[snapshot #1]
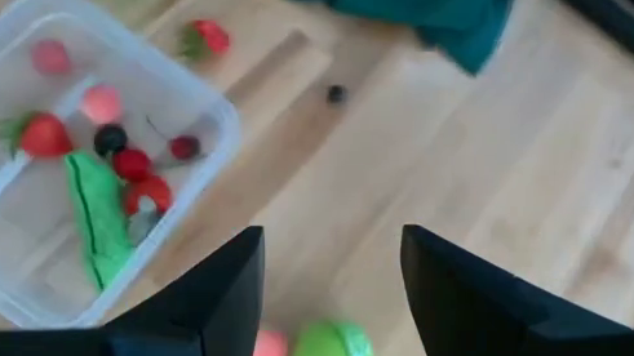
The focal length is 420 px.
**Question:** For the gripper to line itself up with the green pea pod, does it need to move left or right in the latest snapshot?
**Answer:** Left

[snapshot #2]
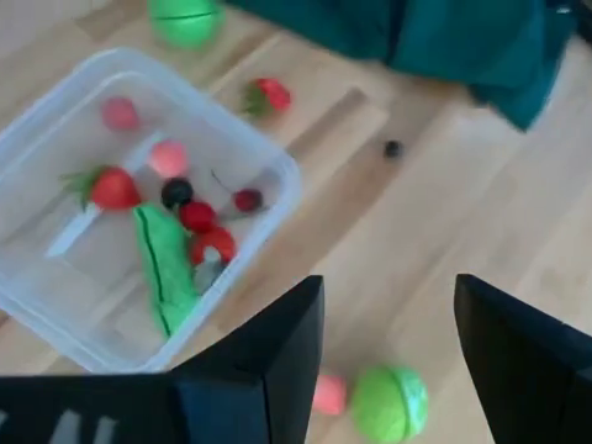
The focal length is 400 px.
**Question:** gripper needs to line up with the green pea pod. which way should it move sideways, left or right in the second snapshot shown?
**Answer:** Left

